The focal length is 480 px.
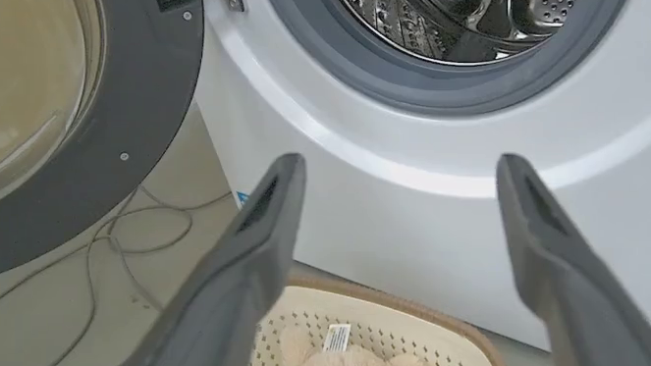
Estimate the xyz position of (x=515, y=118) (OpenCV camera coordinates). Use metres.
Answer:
(0.163, -0.056, 0.394)

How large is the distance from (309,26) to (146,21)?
14.7 cm

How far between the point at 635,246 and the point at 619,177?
0.240ft

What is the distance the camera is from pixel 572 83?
0.349m

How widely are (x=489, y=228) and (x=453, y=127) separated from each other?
0.361ft

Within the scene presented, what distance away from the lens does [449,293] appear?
0.569 metres

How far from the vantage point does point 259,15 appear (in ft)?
1.632

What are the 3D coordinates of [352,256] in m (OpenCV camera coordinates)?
(0.036, 0.094, 0.633)

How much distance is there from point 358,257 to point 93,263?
0.503 meters

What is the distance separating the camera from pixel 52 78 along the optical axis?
0.424 meters

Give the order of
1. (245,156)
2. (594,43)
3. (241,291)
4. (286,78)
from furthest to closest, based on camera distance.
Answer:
(245,156) → (286,78) → (594,43) → (241,291)

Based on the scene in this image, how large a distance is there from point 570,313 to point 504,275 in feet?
1.505

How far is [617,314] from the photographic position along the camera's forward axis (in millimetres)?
68

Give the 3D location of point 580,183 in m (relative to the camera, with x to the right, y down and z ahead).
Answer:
(0.211, 0.001, 0.377)

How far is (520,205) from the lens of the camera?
8.8cm

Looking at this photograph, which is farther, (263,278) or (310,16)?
(310,16)

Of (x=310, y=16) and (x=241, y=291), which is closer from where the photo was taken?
(x=241, y=291)

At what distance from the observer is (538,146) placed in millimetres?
397

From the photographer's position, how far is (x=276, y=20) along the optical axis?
0.489 metres

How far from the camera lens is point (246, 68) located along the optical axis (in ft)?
1.761

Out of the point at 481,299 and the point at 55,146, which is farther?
the point at 481,299

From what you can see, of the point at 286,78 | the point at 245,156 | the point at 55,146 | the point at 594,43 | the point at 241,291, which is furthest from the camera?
the point at 245,156

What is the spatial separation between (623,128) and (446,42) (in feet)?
1.427
